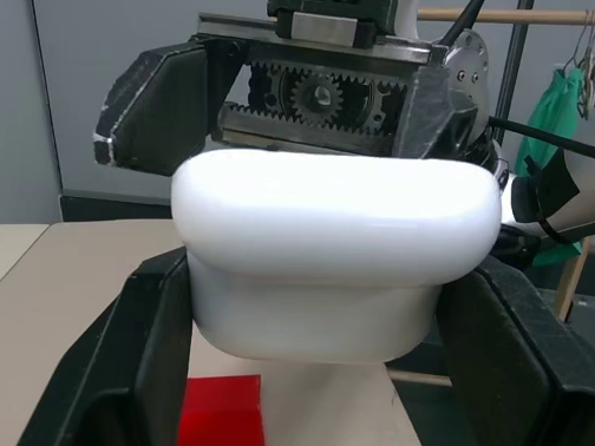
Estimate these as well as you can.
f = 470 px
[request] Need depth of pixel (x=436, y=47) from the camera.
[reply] 0.142 m
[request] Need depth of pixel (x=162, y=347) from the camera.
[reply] 0.069 m
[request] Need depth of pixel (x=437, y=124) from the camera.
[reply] 0.098 m
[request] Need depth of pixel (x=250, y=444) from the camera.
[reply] 0.311 m
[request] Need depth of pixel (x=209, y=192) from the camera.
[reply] 0.071 m
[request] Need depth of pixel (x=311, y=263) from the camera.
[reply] 0.074 m
